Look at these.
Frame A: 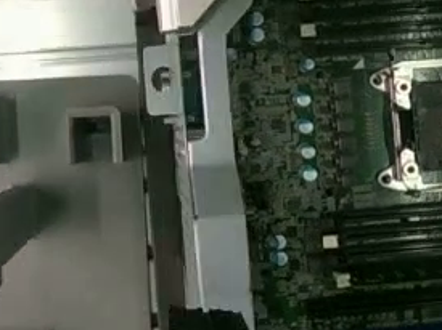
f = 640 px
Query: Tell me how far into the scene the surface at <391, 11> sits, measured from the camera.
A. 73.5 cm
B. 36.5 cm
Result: B
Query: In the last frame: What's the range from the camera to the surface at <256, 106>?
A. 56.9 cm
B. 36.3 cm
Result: B
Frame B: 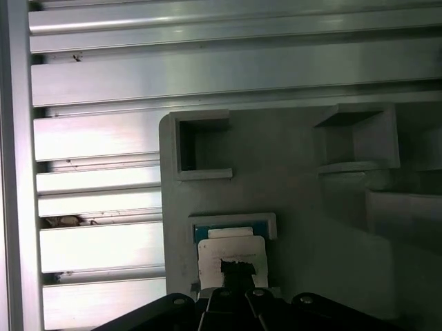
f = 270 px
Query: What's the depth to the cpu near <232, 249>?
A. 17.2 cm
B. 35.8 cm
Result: A
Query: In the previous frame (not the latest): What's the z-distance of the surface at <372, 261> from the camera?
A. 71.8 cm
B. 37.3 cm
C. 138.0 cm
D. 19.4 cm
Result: B
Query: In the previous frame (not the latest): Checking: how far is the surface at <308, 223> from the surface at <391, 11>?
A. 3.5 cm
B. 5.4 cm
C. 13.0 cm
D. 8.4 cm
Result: C
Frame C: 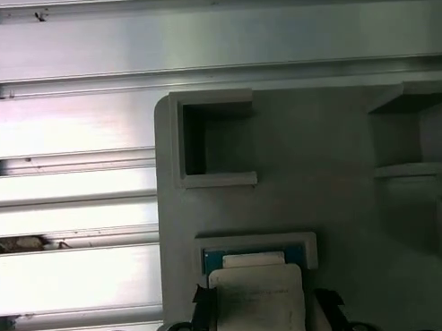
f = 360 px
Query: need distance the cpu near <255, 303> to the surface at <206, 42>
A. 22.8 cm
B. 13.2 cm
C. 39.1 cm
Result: B
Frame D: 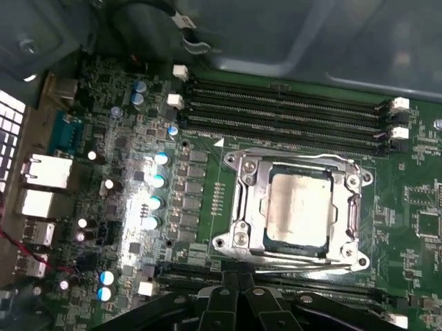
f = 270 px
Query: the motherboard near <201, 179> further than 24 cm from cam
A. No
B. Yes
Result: A
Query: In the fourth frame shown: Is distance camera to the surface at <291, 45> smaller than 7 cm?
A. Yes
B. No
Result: B
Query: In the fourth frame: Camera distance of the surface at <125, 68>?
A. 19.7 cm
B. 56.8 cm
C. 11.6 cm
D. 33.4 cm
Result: A
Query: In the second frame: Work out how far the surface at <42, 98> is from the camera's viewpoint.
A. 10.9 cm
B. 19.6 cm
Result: B
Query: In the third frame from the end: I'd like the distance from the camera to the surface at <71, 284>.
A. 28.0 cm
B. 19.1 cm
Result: B
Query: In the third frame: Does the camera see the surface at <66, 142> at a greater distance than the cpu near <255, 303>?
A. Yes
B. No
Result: A
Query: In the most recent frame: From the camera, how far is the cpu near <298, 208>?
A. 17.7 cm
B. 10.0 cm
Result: A
